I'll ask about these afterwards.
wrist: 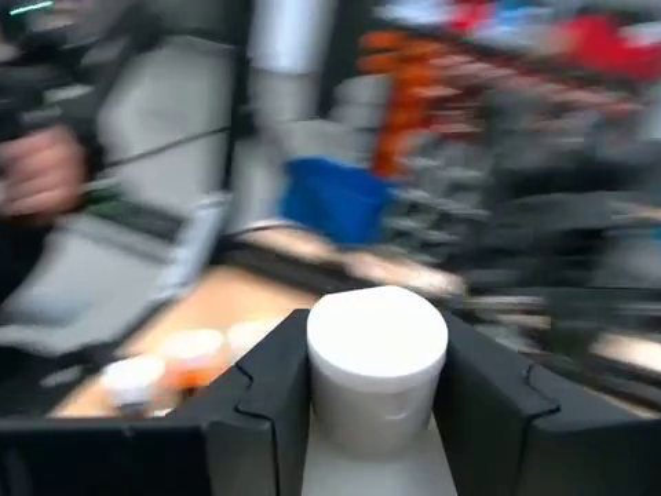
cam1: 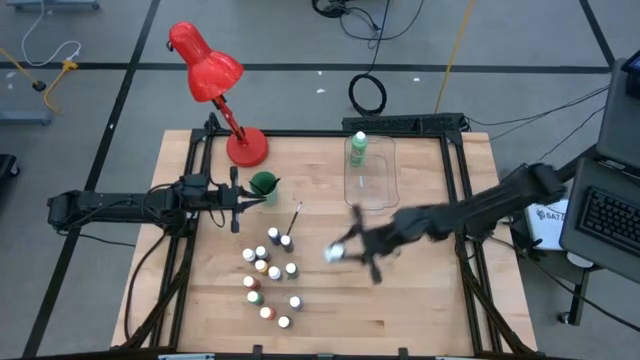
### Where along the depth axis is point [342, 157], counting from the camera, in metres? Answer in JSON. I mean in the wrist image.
{"value_m": 2.66}

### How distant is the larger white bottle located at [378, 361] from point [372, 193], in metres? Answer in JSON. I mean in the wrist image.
{"value_m": 2.28}

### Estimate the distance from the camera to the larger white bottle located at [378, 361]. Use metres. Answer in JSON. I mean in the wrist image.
{"value_m": 0.08}

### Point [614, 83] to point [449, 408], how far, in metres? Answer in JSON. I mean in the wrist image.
{"value_m": 2.18}

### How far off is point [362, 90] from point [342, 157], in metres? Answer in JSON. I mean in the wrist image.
{"value_m": 0.40}

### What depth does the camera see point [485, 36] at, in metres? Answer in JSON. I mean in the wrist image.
{"value_m": 2.08}

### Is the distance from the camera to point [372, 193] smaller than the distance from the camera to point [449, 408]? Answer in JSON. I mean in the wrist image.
{"value": false}

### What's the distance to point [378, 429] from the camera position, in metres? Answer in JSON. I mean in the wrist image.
{"value_m": 0.08}

